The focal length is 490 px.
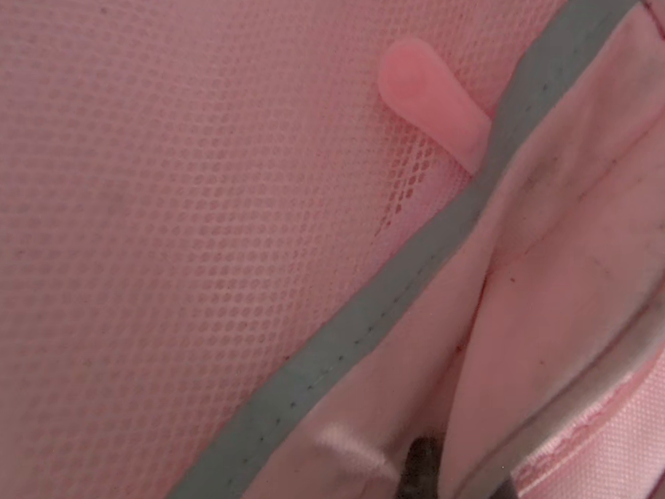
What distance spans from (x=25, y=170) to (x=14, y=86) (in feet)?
0.042

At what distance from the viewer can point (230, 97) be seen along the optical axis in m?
0.093

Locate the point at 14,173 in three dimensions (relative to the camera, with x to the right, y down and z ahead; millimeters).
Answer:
(-47, -12, 89)

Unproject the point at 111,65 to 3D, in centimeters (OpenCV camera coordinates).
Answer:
(-3.5, -2.9, 9.1)

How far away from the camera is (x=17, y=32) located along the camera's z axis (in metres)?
0.091

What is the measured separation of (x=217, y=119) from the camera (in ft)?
0.303

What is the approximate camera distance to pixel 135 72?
91 mm

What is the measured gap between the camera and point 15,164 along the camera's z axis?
89 millimetres

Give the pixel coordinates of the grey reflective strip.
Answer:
[363,323]

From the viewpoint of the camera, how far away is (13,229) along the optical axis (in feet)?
0.292

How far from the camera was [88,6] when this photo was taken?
0.092 meters

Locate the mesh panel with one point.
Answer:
(99,158)

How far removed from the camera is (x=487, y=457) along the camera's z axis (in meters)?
0.076

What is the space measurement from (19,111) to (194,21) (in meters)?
0.029
